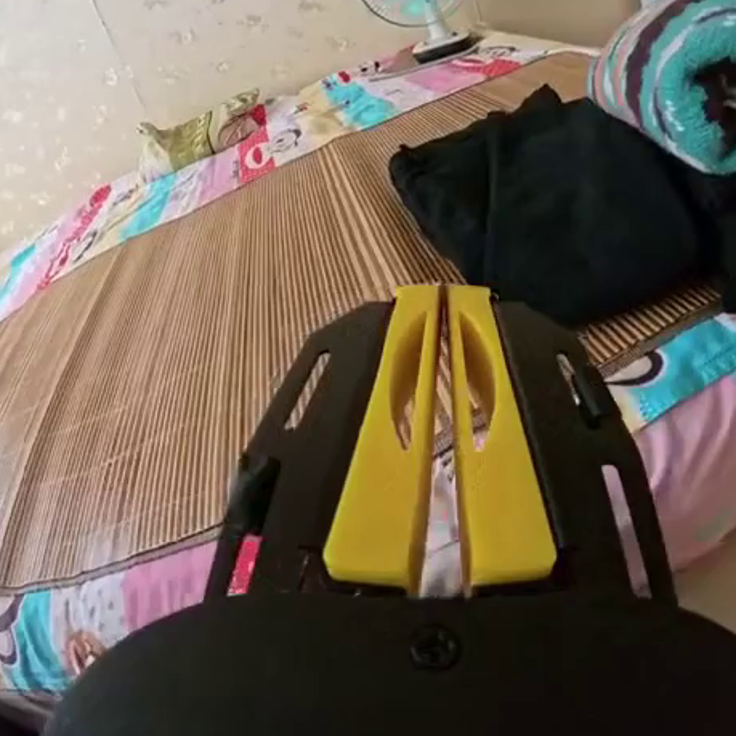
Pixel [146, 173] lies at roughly 65.2 inches from the camera.
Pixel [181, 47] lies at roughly 62.9 inches from the camera.
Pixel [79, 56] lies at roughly 58.9 inches from the camera.
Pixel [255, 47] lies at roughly 65.8 inches from the camera.
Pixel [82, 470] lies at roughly 22.3 inches from the camera.
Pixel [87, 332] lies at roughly 34.0 inches from the camera.
